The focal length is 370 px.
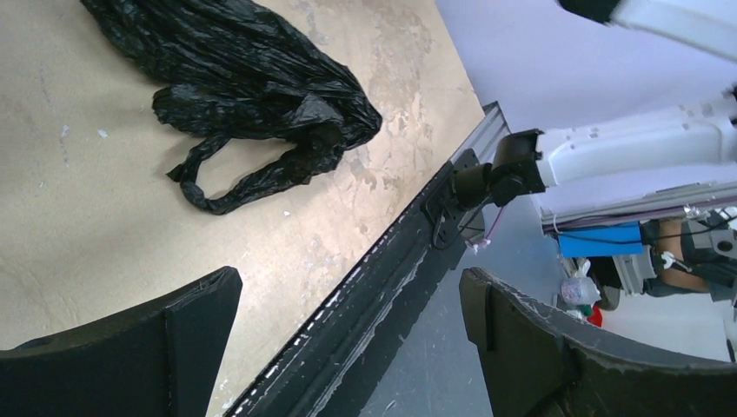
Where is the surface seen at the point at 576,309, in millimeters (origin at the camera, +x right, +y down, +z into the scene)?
(471, 227, 862)

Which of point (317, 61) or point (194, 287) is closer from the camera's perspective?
point (194, 287)

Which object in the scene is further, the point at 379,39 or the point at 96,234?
the point at 379,39

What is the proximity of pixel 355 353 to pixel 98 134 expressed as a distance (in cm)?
30.4

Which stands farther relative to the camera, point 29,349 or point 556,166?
point 556,166

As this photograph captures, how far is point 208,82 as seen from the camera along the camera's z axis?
29.3cm

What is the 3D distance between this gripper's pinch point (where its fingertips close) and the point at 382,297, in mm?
308

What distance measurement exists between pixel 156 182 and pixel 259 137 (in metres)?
0.087

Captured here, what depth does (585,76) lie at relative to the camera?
68.2 cm

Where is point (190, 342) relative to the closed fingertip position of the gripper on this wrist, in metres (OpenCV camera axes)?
(-0.047, 0.014, -0.038)

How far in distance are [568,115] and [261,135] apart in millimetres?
662

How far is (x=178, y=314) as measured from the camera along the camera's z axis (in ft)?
0.340

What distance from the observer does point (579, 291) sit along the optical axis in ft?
2.795

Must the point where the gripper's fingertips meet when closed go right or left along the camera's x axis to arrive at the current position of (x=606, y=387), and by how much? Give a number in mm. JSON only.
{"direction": "right", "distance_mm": 47}

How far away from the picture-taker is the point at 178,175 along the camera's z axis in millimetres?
298

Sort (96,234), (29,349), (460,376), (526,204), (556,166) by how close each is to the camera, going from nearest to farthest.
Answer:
(29,349) → (96,234) → (556,166) → (460,376) → (526,204)

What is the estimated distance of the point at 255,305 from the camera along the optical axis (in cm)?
33.6

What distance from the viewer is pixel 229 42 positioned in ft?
0.935

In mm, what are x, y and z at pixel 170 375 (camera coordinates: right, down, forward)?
(-55, 44, 100)

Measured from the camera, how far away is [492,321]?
12.2 centimetres

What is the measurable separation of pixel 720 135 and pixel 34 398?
51.7 cm

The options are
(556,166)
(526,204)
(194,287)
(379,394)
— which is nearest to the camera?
(194,287)

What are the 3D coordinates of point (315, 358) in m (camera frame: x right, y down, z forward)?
(-0.058, 0.144, 0.366)

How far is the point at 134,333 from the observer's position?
8.6 centimetres

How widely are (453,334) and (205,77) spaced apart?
1.447 feet

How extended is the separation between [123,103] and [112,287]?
0.140 metres

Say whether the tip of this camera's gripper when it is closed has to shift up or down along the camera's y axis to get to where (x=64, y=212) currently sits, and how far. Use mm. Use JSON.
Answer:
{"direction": "up", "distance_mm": 25}
